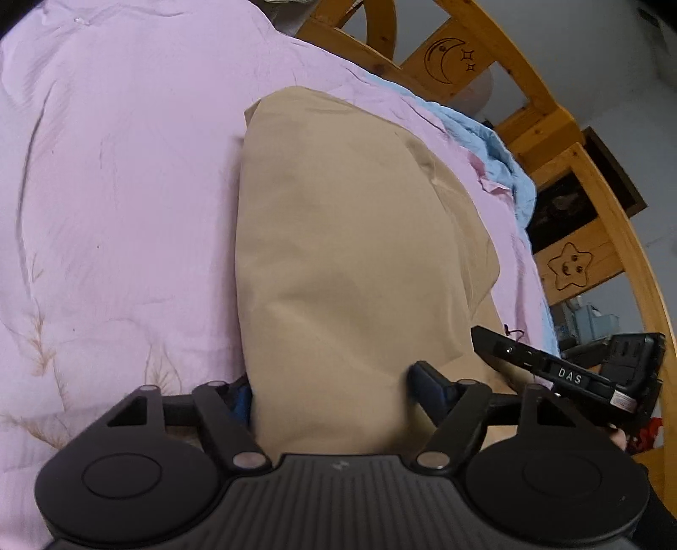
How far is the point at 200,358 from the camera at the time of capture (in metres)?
0.134

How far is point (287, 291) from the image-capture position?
0.128m

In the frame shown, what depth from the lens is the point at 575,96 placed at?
1817 millimetres

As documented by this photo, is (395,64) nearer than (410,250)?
No

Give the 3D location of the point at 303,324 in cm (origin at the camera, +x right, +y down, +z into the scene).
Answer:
(-1.6, 1.2, 12.5)

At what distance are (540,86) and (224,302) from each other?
70.2cm

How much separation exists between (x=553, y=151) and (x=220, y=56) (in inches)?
26.91

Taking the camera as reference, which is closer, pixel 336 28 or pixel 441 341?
pixel 441 341

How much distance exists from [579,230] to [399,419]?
2.022ft

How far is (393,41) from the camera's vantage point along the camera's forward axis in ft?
2.287

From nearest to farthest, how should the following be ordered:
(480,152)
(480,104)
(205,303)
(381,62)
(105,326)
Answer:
(105,326)
(205,303)
(381,62)
(480,152)
(480,104)

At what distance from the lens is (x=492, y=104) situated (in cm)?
201.2

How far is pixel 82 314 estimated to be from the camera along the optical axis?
10.3 cm

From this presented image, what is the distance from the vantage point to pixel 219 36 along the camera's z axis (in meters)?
0.226

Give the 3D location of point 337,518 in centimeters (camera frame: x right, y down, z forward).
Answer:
(-0.1, 3.9, 4.5)

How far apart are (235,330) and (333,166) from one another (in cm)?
9.8

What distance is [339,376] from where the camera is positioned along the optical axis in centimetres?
12.1

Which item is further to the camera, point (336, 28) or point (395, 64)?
point (395, 64)

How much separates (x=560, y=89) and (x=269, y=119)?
301.4 centimetres

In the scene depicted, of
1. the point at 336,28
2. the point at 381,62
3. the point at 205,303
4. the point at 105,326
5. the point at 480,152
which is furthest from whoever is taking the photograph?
the point at 480,152

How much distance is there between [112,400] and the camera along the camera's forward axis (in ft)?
0.321

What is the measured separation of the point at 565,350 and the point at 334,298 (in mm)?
1901

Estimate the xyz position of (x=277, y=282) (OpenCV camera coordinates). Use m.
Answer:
(-0.028, -0.005, 0.129)
